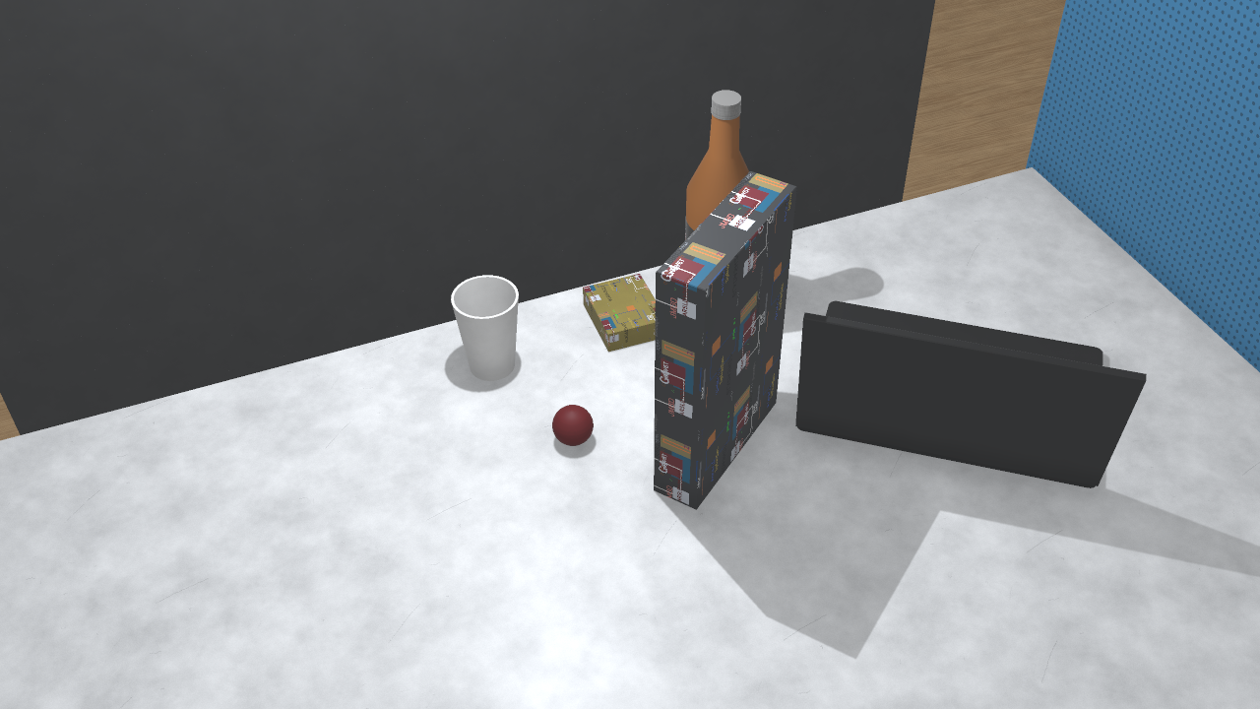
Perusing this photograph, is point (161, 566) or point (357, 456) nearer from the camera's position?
point (161, 566)

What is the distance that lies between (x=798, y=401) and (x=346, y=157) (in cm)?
70.7

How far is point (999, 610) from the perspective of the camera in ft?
4.025

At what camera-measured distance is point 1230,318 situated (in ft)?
4.856

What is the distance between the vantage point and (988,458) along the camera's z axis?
134.1 centimetres

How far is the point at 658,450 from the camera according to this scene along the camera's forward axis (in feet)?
4.242

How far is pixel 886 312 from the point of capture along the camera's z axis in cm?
152.1

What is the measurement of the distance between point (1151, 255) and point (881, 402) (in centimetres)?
49.1

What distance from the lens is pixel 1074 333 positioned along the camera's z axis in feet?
4.955

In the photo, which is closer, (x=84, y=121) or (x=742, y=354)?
(x=742, y=354)

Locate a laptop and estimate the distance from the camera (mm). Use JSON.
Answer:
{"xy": [963, 393], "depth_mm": 1263}

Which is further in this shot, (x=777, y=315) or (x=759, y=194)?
(x=777, y=315)

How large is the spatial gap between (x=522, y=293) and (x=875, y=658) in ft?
3.063

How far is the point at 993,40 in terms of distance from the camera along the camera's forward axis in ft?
12.161

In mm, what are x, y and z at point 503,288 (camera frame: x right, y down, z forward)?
(-139, -73, 1435)

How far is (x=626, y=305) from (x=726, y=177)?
0.718 feet

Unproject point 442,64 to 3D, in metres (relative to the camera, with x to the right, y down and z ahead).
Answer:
(-0.238, -0.368, 1.657)

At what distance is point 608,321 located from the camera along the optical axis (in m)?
1.487
